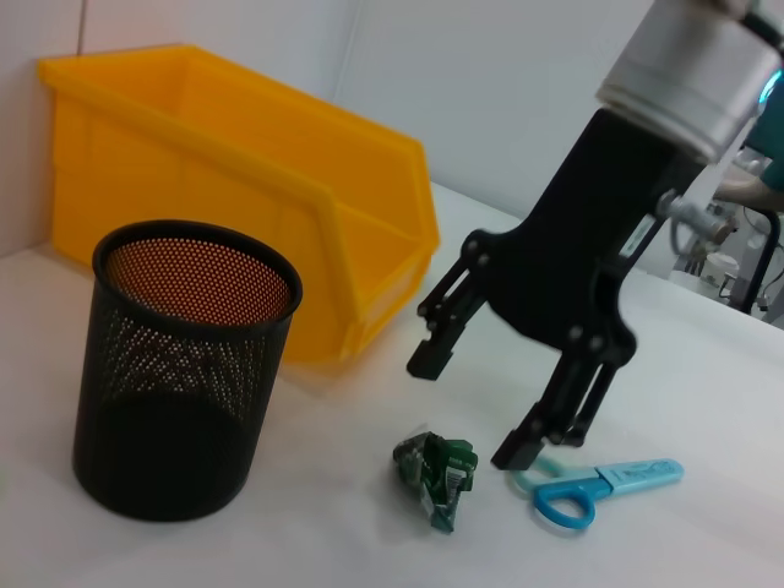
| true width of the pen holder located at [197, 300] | 2.9 inches |
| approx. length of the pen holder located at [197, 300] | 5.0 inches |
